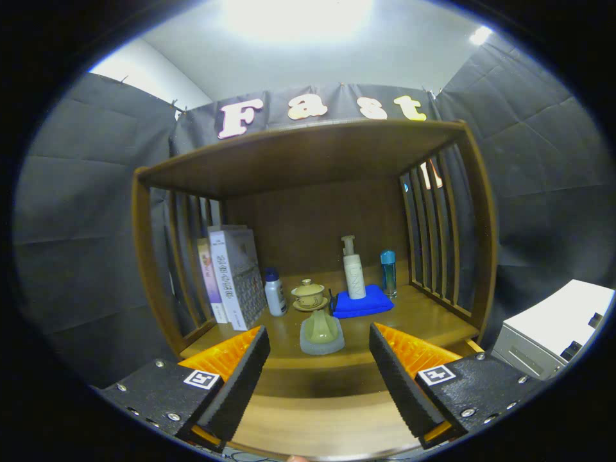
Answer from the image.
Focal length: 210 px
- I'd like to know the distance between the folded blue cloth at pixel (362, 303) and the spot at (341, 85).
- 152.2 centimeters
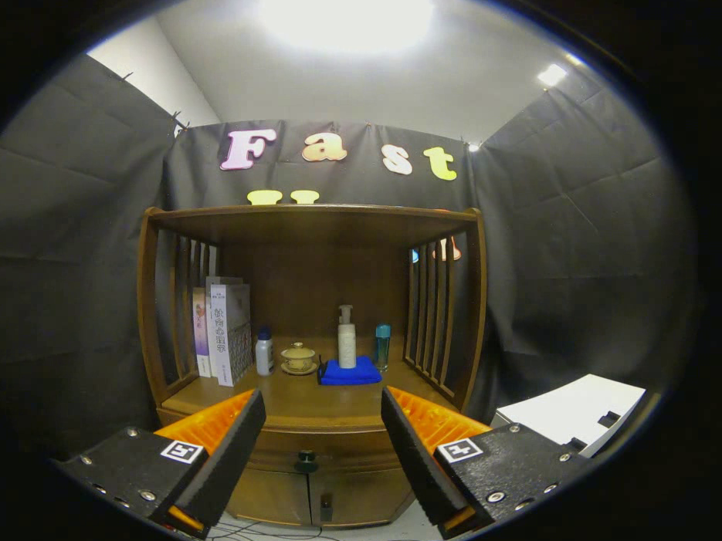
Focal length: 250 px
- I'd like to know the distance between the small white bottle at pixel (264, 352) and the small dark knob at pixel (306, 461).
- 30.4 centimeters
